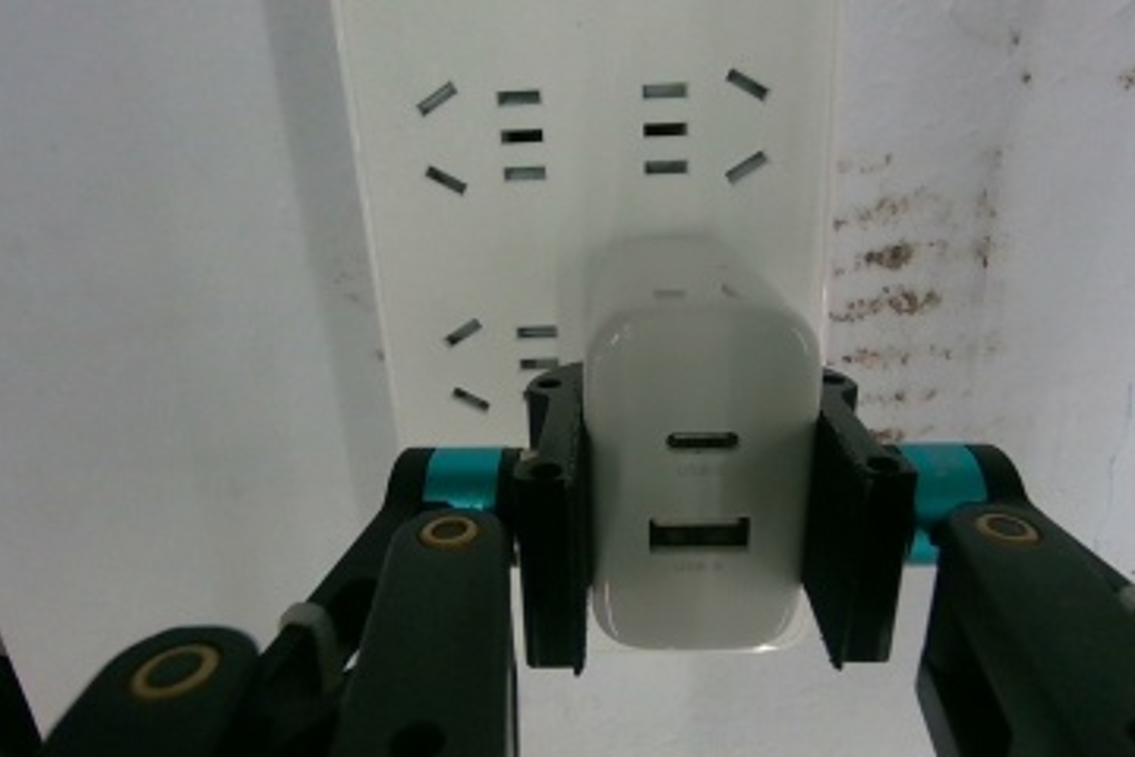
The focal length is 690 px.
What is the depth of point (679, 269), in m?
0.091
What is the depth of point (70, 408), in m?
0.169
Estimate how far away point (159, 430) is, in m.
0.170
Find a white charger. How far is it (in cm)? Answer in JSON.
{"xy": [704, 370], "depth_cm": 8.3}
